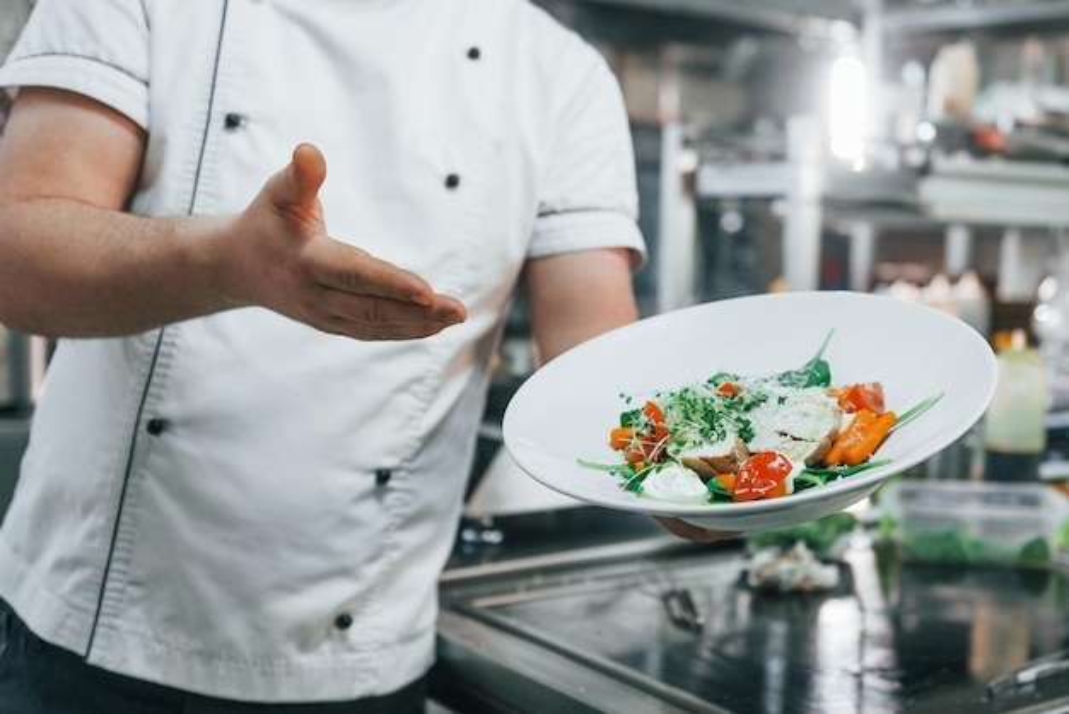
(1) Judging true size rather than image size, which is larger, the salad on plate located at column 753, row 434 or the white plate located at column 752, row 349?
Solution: the white plate
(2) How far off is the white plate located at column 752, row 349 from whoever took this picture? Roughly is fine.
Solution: 113 cm
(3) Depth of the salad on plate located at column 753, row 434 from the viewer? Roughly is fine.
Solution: 104 cm
